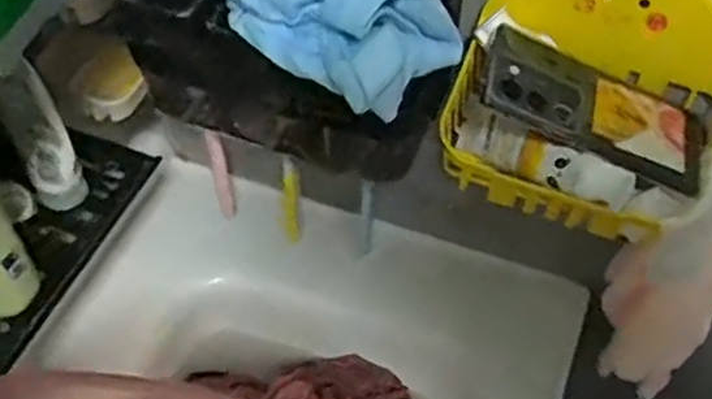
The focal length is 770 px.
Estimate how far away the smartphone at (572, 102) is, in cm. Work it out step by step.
Edges: (481, 61), (701, 166)
True size parallel to the image plane: about 16.9 cm
Size in the image = sqrt((701 - 481)^2 + (166 - 61)^2) = 244 px
Distance = focal length * true size / size in the image = 770 * 16.9 / 244 = 53.3 cm
